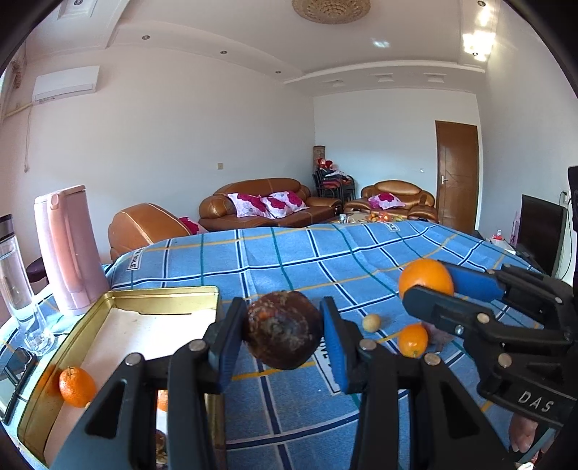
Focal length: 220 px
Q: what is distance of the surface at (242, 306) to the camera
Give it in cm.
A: 10.7 cm
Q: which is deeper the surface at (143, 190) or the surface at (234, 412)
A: The surface at (143, 190)
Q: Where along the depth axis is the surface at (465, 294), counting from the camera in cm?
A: 10.7 cm
